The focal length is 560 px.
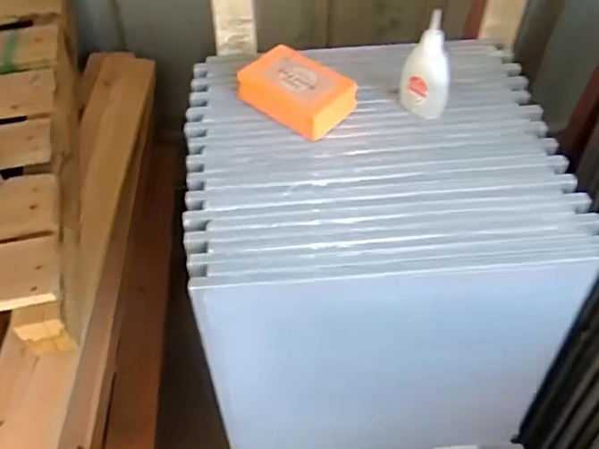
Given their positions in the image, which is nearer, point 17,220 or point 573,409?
point 17,220

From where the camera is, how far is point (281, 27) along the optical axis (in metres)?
1.11

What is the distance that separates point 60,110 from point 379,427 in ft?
1.95

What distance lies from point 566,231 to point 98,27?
975 mm

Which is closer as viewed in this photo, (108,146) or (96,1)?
(108,146)

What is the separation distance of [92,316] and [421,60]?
1.672 ft

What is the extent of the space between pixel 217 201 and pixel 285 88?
120 mm

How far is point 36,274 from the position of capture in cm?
60.4

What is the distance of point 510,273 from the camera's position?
1.397 ft

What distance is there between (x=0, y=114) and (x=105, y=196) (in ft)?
0.55

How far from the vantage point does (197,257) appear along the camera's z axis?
1.388 feet

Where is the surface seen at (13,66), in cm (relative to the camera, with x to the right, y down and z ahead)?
(-40.7, -22.5, 80.3)

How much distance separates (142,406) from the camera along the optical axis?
0.93 m

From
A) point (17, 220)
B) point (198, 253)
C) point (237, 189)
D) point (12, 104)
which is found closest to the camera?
point (198, 253)

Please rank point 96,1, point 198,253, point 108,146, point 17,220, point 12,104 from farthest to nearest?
point 96,1 → point 108,146 → point 12,104 → point 17,220 → point 198,253

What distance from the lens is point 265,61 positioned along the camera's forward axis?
0.51m

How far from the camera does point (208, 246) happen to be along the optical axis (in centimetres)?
42.9

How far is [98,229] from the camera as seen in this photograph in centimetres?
76.2

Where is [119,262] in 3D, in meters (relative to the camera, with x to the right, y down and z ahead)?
(-0.260, 0.055, 0.814)

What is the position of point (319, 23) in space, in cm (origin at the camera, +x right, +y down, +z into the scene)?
(3.9, -38.9, 109.2)

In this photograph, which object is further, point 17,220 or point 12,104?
point 12,104

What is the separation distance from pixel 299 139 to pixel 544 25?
79.9 centimetres

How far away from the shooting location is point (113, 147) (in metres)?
0.84
